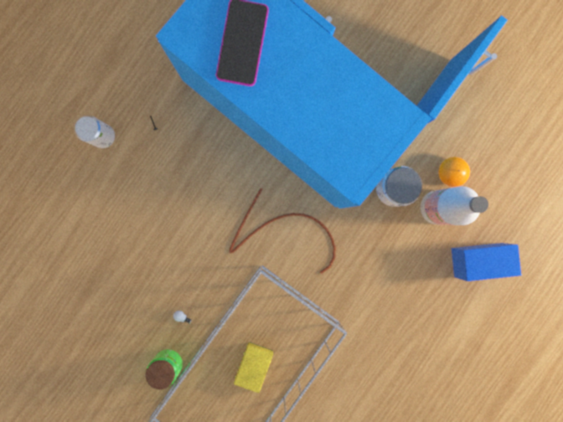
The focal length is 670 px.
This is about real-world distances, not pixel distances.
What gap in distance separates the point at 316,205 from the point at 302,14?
46.3 centimetres

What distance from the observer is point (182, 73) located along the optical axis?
134.1 cm

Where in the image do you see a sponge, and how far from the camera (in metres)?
[253,367], 1.435 metres

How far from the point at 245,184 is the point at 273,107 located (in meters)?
0.353

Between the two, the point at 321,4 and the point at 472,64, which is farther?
the point at 321,4

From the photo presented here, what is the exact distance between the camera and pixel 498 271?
1.389 metres

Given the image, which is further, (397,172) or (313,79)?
(397,172)

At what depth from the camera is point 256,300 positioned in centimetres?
147.6

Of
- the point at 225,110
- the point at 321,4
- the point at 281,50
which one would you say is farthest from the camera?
the point at 321,4

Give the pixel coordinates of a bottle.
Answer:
(452, 206)

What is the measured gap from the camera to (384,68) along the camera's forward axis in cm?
148.8

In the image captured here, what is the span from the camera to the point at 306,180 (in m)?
1.424

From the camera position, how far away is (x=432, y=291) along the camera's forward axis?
4.870 ft

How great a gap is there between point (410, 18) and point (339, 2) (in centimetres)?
16.2

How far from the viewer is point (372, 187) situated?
3.789ft

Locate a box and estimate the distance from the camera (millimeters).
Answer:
(486, 261), 1388 millimeters

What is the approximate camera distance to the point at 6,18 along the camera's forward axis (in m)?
1.473

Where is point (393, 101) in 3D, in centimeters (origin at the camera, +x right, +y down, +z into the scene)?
(19.3, -18.9, 115.8)

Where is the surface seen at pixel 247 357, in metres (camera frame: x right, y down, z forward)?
(-0.073, 0.313, 1.435)

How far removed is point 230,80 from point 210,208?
40.2 centimetres
